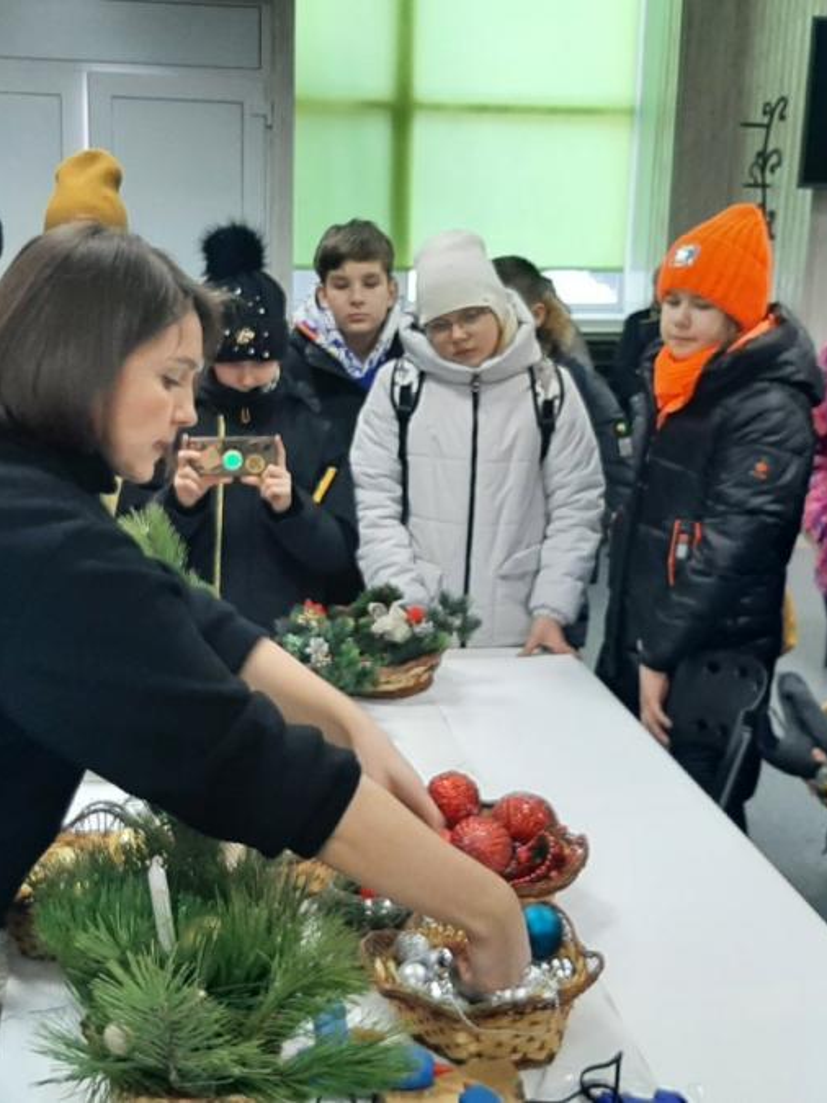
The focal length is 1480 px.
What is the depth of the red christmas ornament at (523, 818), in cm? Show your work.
Edge pixels: (507, 833), (550, 804)
Actual size ≈ 5.8 cm
Size in pixels = √((550 − 507)² + (833 − 804)²) = 52 px
Distance = focal length × actual size ÷ size in pixels = 1480 × 5.8 ÷ 52 = 165.1 cm
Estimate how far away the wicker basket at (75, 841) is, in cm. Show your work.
Edge pixels: (124, 799), (14, 951)
Actual size ≈ 19.7 cm
Size in pixels = √((124 − 14)² + (951 − 799)²) = 188 px
Distance = focal length × actual size ÷ size in pixels = 1480 × 19.7 ÷ 188 = 155.1 cm
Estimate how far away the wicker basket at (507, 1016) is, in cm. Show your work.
Edge pixels: (370, 978), (604, 967)
Actual size ≈ 20.9 cm
Size in pixels = √((604 − 370)² + (978 − 967)²) = 234 px
Distance = focal length × actual size ÷ size in pixels = 1480 × 20.9 ÷ 234 = 132.2 cm
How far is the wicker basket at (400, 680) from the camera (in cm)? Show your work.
Edge pixels: (368, 698), (442, 656)
Actual size ≈ 13.7 cm
Size in pixels = √((442 − 368)² + (698 − 656)²) = 85 px
Distance = focal length × actual size ÷ size in pixels = 1480 × 13.7 ÷ 85 = 238.5 cm
